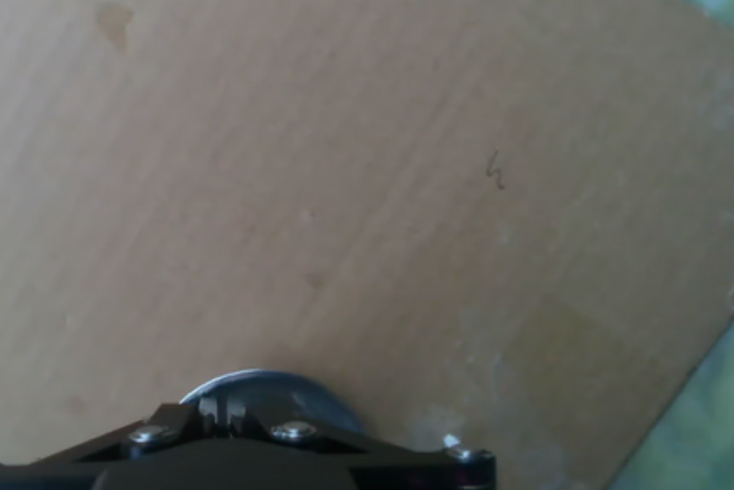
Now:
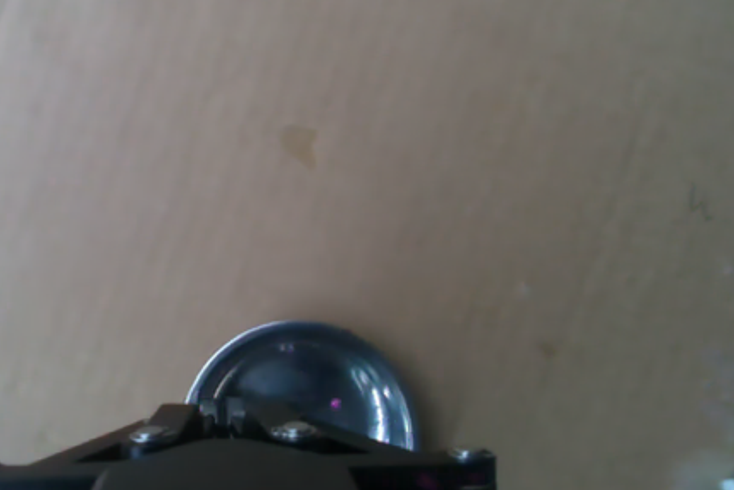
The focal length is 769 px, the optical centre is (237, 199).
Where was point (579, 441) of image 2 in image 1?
[327, 371]
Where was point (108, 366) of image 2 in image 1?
out of view
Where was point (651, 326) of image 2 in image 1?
[419, 278]
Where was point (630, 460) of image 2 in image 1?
[370, 397]
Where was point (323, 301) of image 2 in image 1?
[108, 191]
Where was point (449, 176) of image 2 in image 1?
[260, 92]
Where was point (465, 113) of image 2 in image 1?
[289, 30]
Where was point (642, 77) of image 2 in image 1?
[473, 32]
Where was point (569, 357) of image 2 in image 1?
[335, 292]
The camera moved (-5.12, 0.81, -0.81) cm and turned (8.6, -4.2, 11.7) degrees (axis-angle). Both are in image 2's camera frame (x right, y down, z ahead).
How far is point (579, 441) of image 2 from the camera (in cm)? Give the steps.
Same point in image 1: (327, 371)
Lens distortion: small
With the camera's turn undone = (327, 371) rotated by (-8.6, 4.2, -11.7) degrees = (437, 470)
Parallax in x = 437 - 579 = -142 px
Pixels from centre = 437 - 237 = 200 px
Depth = (focal length * move right - pixels from centre * move ahead) / parallax = (769 * (-5.12) - 200 * (-0.81)) / (-142) = (-3937.28 - (-162)) / (-142) = -3775.28 / (-142) = 26.6 cm
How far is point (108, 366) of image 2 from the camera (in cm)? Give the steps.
Same point in image 1: out of view, so can't triangulate
Estimated depth ~ 27.4 cm
